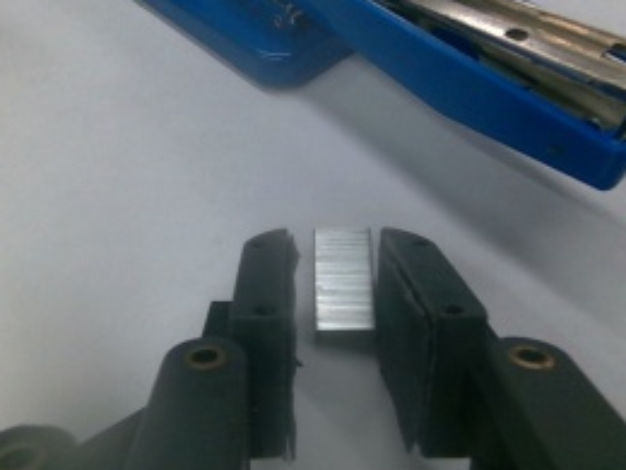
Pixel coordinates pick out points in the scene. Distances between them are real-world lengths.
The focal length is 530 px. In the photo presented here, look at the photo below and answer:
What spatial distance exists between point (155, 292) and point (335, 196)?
49 mm

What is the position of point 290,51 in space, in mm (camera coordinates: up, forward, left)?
(50, 143, 6)

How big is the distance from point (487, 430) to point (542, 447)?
12 millimetres

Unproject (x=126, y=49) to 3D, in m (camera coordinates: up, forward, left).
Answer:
(0.059, 0.163, 0.059)

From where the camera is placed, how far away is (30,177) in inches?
5.38

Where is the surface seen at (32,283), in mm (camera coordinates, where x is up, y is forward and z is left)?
(-11, 119, 66)

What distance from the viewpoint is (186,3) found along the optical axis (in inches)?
6.26

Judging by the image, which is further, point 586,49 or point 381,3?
point 381,3

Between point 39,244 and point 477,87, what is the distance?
0.106 metres

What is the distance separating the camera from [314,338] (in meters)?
0.097

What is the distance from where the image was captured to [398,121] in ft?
0.465

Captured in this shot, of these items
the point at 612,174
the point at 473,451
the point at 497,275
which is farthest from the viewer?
the point at 497,275

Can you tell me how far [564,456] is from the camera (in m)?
0.050

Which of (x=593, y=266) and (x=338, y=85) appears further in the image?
(x=338, y=85)

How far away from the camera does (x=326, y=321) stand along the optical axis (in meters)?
0.094

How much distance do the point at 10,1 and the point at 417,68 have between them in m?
0.152

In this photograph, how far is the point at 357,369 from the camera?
10.4 cm

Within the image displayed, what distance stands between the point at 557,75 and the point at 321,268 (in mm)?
56

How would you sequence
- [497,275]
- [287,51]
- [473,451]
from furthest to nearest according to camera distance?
[287,51]
[497,275]
[473,451]

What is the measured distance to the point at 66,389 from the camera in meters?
0.106

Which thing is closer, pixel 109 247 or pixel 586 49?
pixel 586 49

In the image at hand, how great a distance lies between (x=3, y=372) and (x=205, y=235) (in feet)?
0.173

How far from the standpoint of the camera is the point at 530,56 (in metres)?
0.101
